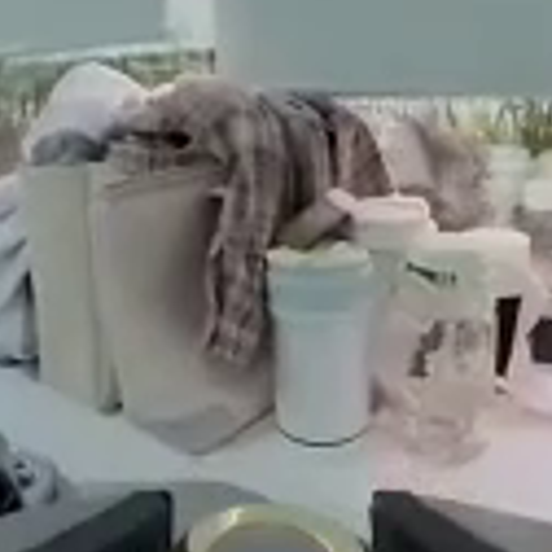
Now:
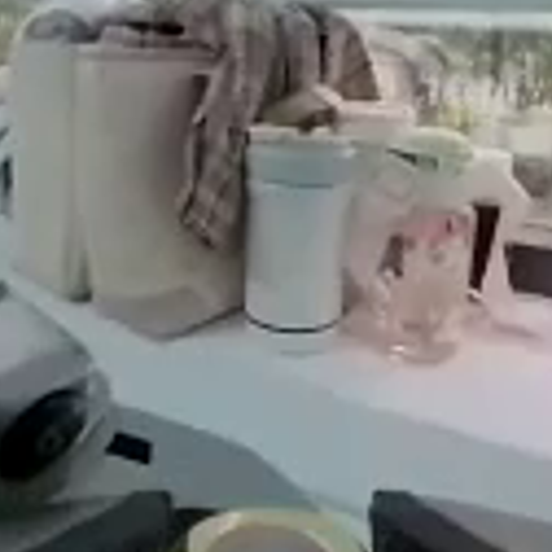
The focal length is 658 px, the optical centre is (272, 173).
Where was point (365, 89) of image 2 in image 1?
[378, 183]
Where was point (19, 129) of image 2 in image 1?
[36, 248]
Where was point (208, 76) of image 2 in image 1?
[221, 198]
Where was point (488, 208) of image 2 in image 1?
[509, 301]
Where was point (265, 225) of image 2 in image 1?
[290, 350]
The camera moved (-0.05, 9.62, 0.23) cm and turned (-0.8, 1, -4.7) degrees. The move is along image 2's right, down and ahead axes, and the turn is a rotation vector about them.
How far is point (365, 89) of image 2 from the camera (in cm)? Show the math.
In image 1: (378, 183)
Lens distortion: small
With the camera's turn undone = (378, 183) rotated by (0.8, -1, 4.7) degrees = (365, 182)
Parallax in y = 182 − 89 = 93 px
Pixels from centre = 182 − 173 = 9 px
Depth = (focal length × move down − pixels from centre × move ahead) / parallax = (658 × 9.62 − 9 × 0.23) / 93 = (6329.96 − 2.07) / 93 = 6327.89 / 93 = 68.0 cm
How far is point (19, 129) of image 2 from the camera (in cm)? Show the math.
In image 1: (36, 248)
Lens distortion: too large to triangulate
Estimated depth ≈ 66.4 cm
